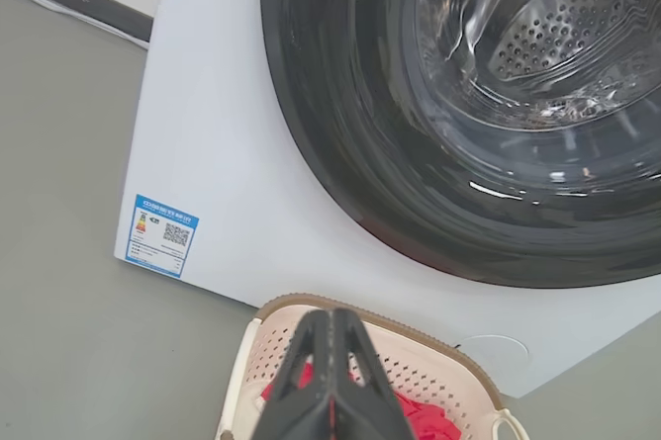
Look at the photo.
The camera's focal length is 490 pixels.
### Does the basket at (439, 378) appear somewhere other than left of the photo's centre?
Yes.

### If you stood beside the camera facing the same way as the lens, which side is the basket at (439, 378) on, left or right?
Right.

